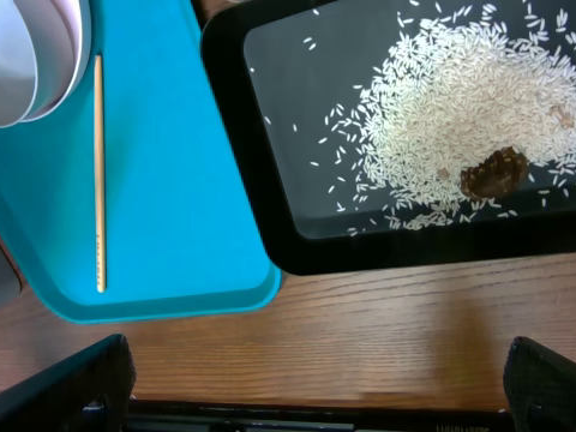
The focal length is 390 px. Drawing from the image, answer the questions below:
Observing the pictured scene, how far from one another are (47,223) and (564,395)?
1.508 ft

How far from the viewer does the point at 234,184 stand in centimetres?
32.5

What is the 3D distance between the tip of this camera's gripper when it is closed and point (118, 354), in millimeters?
46

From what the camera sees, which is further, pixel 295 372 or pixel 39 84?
pixel 295 372

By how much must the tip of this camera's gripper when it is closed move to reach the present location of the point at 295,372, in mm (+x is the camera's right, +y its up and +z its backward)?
(1, -123, -298)

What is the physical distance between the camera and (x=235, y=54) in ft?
0.891

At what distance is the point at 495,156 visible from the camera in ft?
0.795

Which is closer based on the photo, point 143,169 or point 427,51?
point 427,51

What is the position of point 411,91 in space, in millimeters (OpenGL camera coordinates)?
(81, 82, -250)

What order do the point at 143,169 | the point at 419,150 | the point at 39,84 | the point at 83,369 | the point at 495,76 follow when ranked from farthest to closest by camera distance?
the point at 143,169 > the point at 39,84 > the point at 419,150 > the point at 495,76 > the point at 83,369

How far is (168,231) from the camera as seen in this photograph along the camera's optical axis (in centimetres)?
36.7

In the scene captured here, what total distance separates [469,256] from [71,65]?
0.328m

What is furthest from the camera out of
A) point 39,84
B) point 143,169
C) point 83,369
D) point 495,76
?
point 143,169

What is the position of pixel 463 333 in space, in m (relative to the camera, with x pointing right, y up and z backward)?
(0.145, -0.097, -0.311)

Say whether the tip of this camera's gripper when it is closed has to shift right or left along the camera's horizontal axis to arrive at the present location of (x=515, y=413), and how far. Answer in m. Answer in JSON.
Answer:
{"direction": "right", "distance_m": 0.047}

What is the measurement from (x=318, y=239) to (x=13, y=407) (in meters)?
0.264

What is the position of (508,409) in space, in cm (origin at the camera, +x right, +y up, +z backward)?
(19.0, -16.8, -32.1)

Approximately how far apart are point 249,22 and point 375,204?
0.154m

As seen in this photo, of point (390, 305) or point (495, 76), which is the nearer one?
point (495, 76)

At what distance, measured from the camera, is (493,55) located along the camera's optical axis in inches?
8.87

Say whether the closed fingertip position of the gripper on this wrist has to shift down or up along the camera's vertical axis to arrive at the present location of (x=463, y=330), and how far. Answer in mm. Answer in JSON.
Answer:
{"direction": "down", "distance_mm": 60}

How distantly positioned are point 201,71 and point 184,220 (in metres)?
0.131

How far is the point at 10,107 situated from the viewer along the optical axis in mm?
335

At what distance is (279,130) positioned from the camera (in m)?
0.292

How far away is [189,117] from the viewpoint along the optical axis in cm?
31.3

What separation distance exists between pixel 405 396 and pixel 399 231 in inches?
6.84

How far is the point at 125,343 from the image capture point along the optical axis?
0.095 meters
